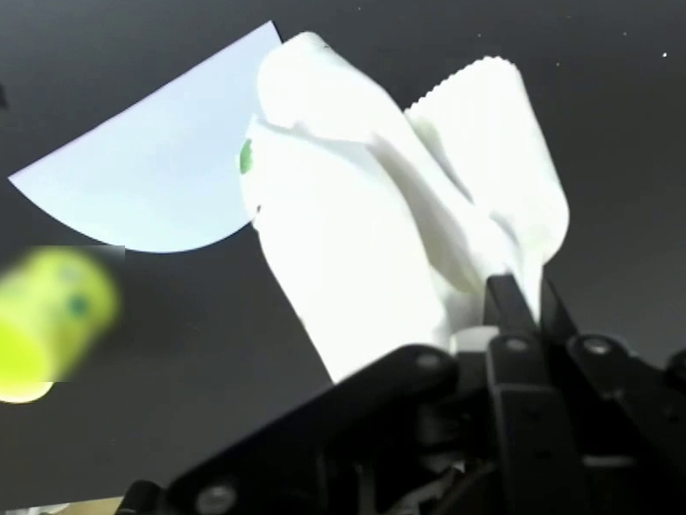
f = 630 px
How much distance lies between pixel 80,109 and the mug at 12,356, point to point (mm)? 198
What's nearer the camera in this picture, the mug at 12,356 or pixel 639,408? pixel 639,408
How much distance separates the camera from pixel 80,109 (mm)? 496
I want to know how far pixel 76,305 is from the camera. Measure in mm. 529
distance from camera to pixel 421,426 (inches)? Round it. 5
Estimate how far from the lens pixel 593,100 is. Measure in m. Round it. 0.42
